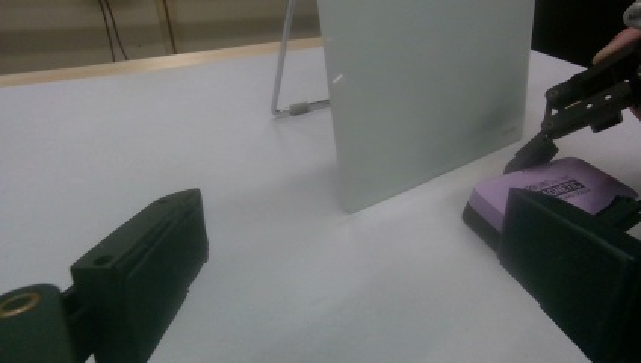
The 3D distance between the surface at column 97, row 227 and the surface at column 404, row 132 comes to 21 cm.
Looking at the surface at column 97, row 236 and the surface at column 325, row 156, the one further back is the surface at column 325, row 156.
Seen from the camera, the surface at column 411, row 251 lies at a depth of 21 cm.
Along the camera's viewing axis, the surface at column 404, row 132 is 23 cm out.
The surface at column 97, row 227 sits 21 cm from the camera.
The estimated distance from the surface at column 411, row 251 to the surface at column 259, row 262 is 9 cm.
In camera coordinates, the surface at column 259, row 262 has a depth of 19 cm.
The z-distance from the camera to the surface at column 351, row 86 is 20 cm.
